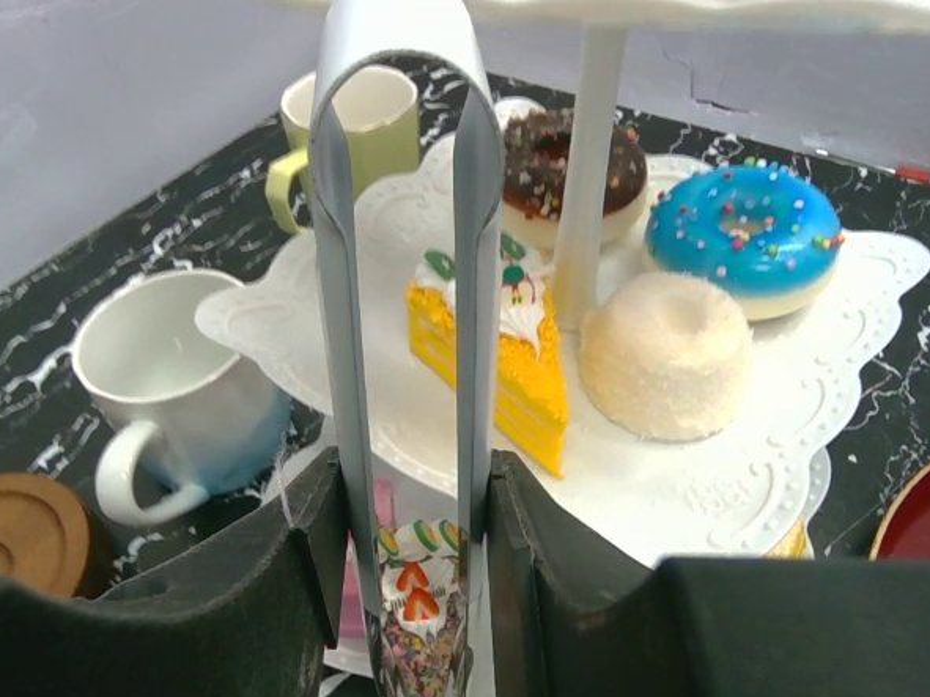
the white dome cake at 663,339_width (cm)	5.1
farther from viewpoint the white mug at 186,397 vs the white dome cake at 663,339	white mug
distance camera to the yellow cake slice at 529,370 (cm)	19.4
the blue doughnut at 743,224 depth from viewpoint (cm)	23.7
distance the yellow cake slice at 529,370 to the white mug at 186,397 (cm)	17.1
